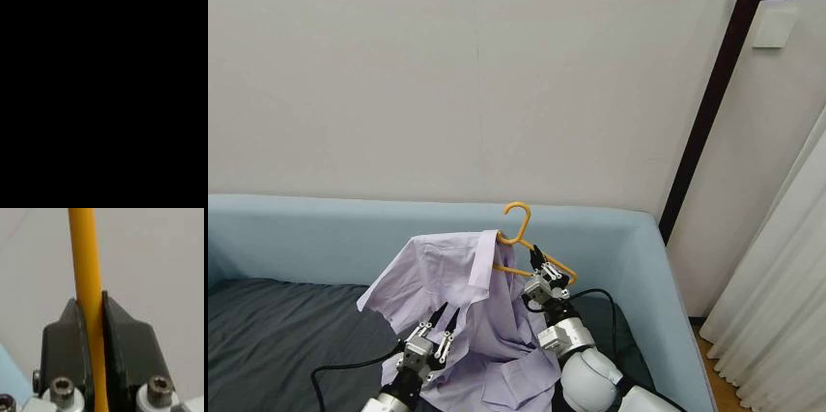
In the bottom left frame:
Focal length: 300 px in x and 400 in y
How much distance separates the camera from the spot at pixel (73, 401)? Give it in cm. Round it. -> 9 cm
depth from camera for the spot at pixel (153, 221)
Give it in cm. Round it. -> 61 cm
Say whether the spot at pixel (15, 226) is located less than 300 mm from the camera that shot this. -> nope
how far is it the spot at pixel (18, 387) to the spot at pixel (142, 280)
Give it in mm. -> 293 mm
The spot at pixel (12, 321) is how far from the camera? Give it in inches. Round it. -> 23 in
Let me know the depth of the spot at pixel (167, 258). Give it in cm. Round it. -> 61 cm
